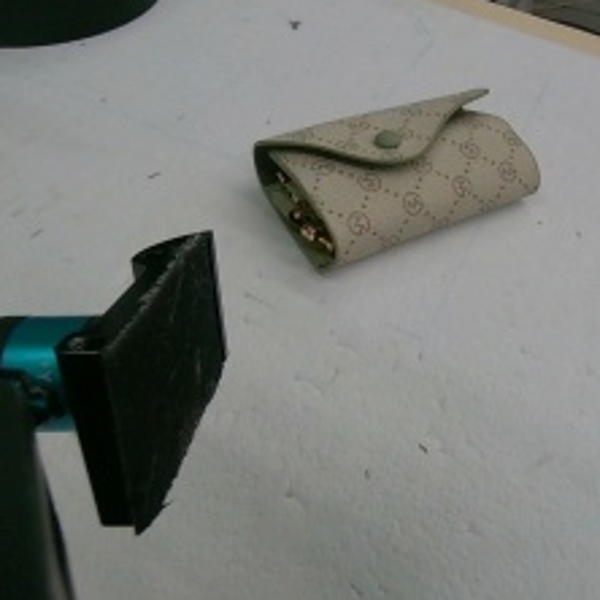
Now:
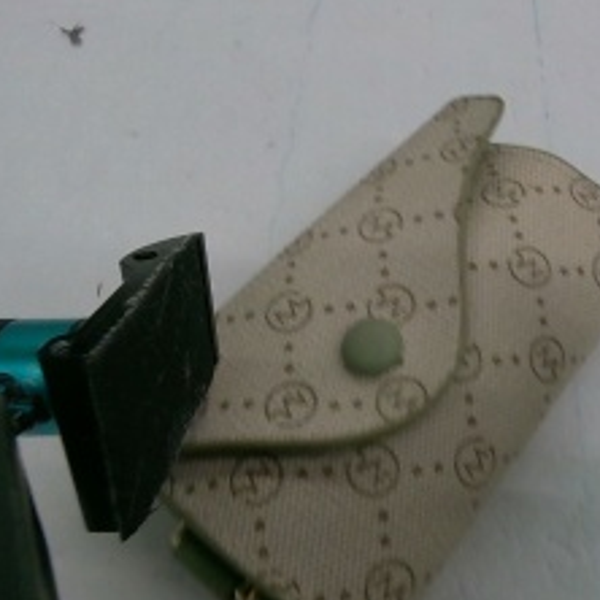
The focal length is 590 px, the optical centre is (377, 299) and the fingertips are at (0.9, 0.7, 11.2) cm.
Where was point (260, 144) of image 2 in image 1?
[369, 95]
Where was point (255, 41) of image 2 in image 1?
[386, 55]
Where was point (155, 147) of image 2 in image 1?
[316, 82]
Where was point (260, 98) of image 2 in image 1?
[378, 79]
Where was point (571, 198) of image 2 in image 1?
[502, 137]
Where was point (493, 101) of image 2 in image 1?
[482, 90]
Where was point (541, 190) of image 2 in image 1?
[489, 128]
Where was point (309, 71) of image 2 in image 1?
[408, 76]
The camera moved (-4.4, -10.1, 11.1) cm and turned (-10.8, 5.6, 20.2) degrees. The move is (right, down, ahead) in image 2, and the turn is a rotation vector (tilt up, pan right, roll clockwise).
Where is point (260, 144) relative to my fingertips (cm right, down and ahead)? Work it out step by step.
Match in image 1: (369, 95)
Lens distortion: small
Corrected for the turn = (369, 95) rotated by (10.8, -5.6, -20.2) degrees = (211, -13)
Parallax in y = -13 - 144 = -157 px
Pixels from centre = -13 - 299 = -312 px
Depth = (focal length × move down - pixels from centre × move ahead) / parallax = (590 × (-10.1) - (-312) × 11.1) / (-157) = (-5959 - (-3463.2)) / (-157) = -2495.8 / (-157) = 15.9 cm
Right of the camera = (x - centre x) × depth / focal length = (260 - 377) × 15.9 / 590 = -3.2 cm
Down from the camera = (y - centre y) × depth / focal length = (144 - 299) × 15.9 / 590 = -4.2 cm
From the fingertips = (right, down, depth) - fingertips = (-3.2, -4.2, 15.9) - (0.9, 0.7, 11.2) = (-4.1, -4.9, 4.7) cm
Between the fingers? no
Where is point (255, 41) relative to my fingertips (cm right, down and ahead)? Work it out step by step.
Match in image 1: (386, 55)
Lens distortion: small
Corrected for the turn = (386, 55) rotated by (10.8, -5.6, -20.2) degrees = (211, -65)
Parallax in y = -65 - 41 = -106 px
Pixels from centre = -65 - 299 = -364 px
Depth = (focal length × move down - pixels from centre × move ahead) / parallax = (590 × (-10.1) - (-364) × 11.1) / (-106) = (-5959 - (-4040.4)) / (-106) = -1918.6 / (-106) = 18.1 cm
Right of the camera = (x - centre x) × depth / focal length = (255 - 377) × 18.1 / 590 = -3.7 cm
Down from the camera = (y - centre y) × depth / focal length = (41 - 299) × 18.1 / 590 = -7.9 cm
From the fingertips = (right, down, depth) - fingertips = (-3.7, -7.9, 18.1) - (0.9, 0.7, 11.2) = (-4.6, -8.6, 6.9) cm
Between the fingers? no
